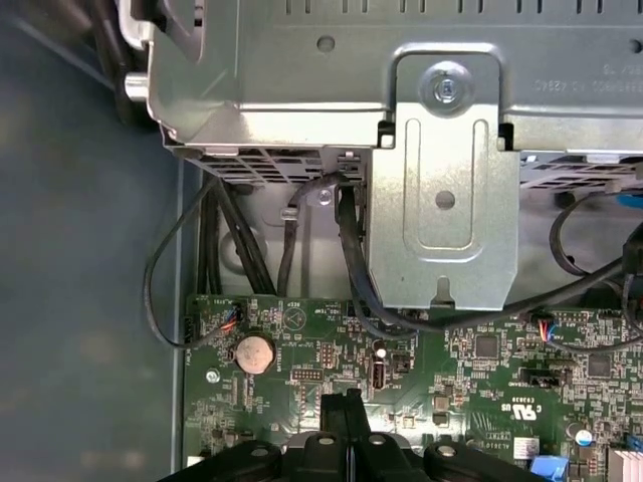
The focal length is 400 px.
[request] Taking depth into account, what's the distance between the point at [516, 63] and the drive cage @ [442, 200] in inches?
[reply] 2.0 in
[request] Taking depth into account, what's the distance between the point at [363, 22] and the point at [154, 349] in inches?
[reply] 6.5 in
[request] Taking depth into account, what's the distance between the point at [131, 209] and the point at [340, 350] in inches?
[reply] 4.9 in
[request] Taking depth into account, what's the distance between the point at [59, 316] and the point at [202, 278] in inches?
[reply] 4.2 in
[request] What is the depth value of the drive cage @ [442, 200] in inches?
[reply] 5.1 in
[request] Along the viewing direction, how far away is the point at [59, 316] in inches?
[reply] 4.9 in
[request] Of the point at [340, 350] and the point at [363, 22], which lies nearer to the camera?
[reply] the point at [363, 22]
